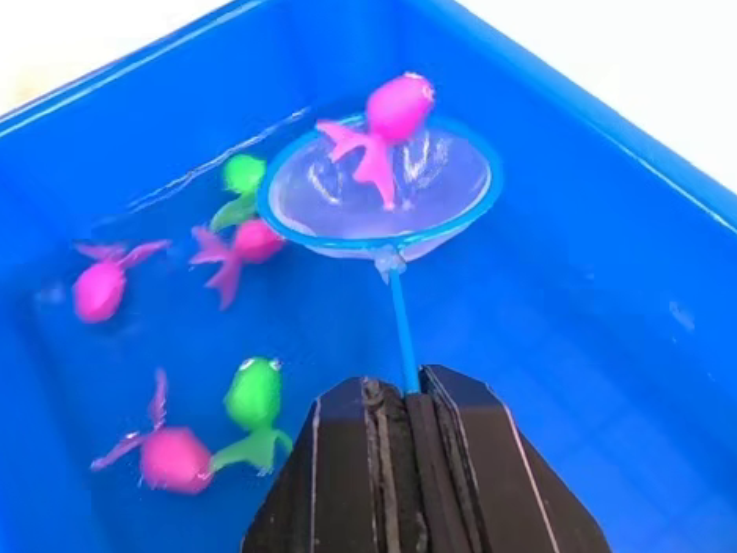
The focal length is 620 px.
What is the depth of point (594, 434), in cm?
17.9
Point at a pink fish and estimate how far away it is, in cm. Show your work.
Position in the image: (401, 104)
Opposite edges: (362, 158), (429, 84)
Apparent span = √((429 - 362)² + (158 - 84)²) = 100 px
Physical span ≈ 3.0 cm
Depth = focal length · physical span / apparent span = 620 · 3.0 / 100 = 18.6 cm
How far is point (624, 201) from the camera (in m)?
0.172
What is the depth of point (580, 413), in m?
0.183
